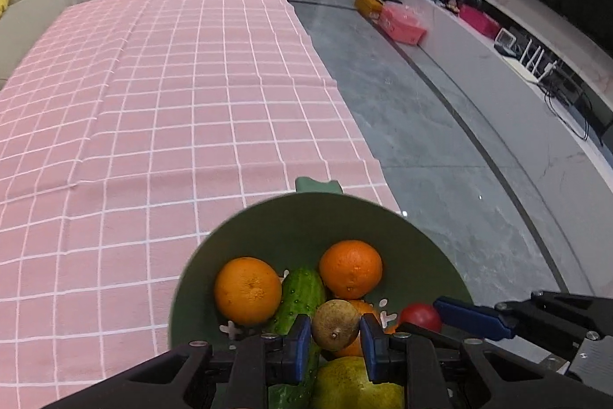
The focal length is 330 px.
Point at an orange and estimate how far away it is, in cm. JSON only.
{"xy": [248, 287], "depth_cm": 19.2}
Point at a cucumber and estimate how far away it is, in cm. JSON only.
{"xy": [302, 288], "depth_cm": 22.4}
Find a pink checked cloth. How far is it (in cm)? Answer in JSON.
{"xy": [158, 112], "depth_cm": 32.3}
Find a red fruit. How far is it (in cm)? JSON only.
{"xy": [419, 314], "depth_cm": 19.1}
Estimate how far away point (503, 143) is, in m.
1.335
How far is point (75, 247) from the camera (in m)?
0.218
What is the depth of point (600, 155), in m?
1.063
